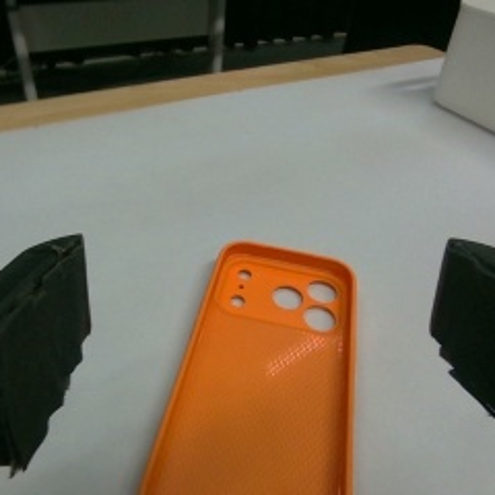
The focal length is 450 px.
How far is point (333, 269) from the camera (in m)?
0.254
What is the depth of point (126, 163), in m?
0.331
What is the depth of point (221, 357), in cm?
20.9
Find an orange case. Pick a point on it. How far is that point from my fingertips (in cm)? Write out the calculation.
Where the fingertips would meet: pixel (261, 274), depth ≈ 11.2 cm
Orange case: pixel (254, 427), depth ≈ 18.6 cm
Forward = object depth − fingertip depth = 18.6 − 11.2 = 7.4 cm
Right of the fingertips ≈ 0.4 cm
Down from the fingertips ≈ 6.9 cm
Distance = √(forward² + right² + down²) = √(7.4² + 0.4² + 6.9²) = 10.1 cm
